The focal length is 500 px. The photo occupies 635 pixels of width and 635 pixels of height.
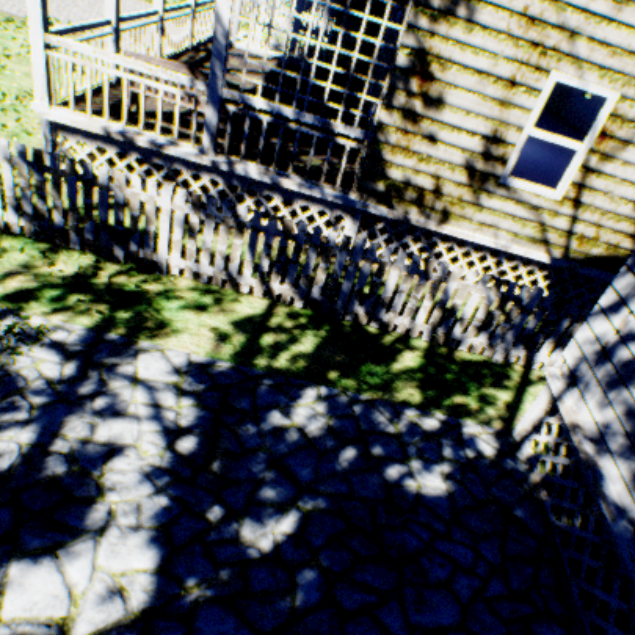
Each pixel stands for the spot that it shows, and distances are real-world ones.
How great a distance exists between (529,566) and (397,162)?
19.2 ft

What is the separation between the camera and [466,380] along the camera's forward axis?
684 cm

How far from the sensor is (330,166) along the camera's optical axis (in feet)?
31.2

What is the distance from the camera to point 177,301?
668cm

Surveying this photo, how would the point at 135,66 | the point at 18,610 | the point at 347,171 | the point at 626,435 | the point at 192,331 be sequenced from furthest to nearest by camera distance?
1. the point at 347,171
2. the point at 135,66
3. the point at 192,331
4. the point at 626,435
5. the point at 18,610

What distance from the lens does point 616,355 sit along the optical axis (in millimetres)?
4653

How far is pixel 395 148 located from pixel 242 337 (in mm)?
3800

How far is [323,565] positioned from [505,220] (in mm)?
6259

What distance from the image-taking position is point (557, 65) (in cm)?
698

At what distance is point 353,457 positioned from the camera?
17.1 ft

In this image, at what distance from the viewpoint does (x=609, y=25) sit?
21.9 feet

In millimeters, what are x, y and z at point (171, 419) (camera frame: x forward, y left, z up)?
(5051, 1463, -1044)

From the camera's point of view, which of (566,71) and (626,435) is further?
(566,71)

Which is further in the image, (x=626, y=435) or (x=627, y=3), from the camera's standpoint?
(x=627, y=3)

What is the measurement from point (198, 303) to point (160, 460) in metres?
2.61

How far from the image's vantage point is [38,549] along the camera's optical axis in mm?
3737

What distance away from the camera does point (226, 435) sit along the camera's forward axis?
16.6 ft

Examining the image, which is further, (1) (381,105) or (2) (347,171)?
(2) (347,171)

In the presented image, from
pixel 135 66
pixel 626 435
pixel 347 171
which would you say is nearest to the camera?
pixel 626 435

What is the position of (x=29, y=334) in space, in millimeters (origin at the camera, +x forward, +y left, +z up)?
(5475, 3077, -206)

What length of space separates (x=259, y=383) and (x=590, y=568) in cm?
395

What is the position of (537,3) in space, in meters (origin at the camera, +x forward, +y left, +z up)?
(6.64, -2.83, 3.99)

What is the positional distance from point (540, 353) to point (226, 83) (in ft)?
20.9
